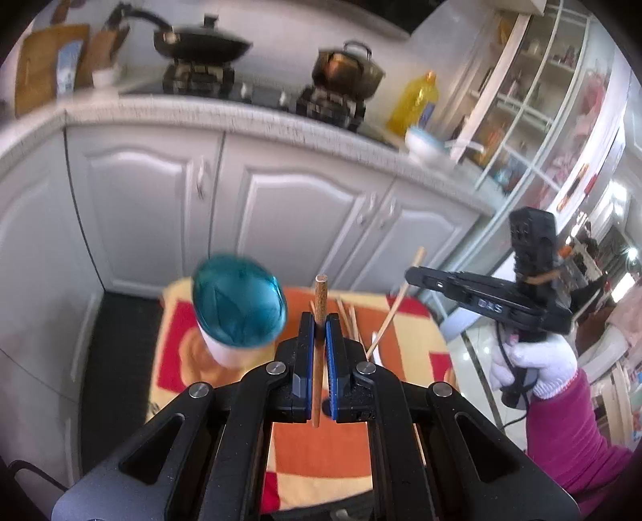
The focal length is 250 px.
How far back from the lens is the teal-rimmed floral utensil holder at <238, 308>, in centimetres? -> Looks like 33.2 cm.
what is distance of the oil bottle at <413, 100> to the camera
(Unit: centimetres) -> 82.8 cm, roughly.
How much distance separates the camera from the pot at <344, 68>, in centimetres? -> About 53.6 cm from the camera.
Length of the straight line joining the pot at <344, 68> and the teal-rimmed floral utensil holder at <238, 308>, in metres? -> Around 0.672 m.
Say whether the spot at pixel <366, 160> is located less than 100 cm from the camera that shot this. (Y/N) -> Y.
